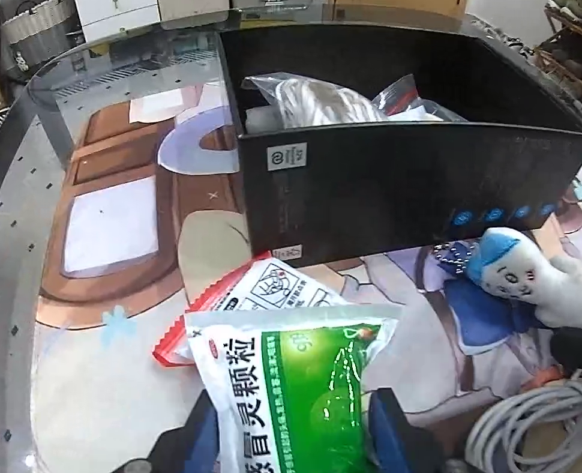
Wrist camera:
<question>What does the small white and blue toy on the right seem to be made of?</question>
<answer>It seems to be made of soft plush fabric.</answer>
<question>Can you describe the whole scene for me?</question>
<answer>A green and white packet with Chinese writing is at the gripper, in front of a red and white packet and an open black box with plastic-wrapped items inside. A small white and blue plush toy and a coiled cable are on the right. Everything is on a table with a colourful illustrated covering.</answer>
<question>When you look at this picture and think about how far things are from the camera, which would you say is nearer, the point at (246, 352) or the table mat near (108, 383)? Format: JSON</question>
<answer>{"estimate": "point at (246, 352)"}</answer>
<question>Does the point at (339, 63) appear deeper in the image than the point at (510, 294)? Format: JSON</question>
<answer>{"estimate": true}</answer>
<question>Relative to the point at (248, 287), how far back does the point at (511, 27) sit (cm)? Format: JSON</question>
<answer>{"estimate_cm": 149.1}</answer>
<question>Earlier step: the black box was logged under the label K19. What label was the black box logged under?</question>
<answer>K19</answer>
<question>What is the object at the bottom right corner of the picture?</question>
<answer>A coiled grey cable</answer>
